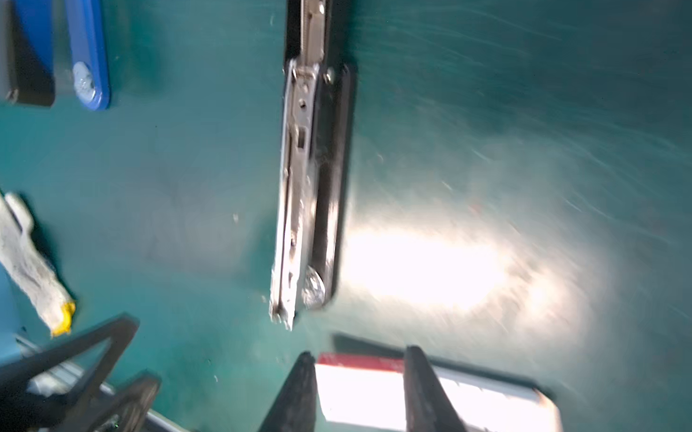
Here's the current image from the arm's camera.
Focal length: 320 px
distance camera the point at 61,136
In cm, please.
approx. 30.8cm
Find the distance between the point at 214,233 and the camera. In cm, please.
approx. 25.2cm
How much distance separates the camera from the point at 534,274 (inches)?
approx. 6.1in
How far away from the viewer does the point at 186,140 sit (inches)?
approx. 9.1in
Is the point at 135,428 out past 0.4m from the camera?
no
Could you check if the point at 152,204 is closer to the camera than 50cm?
yes
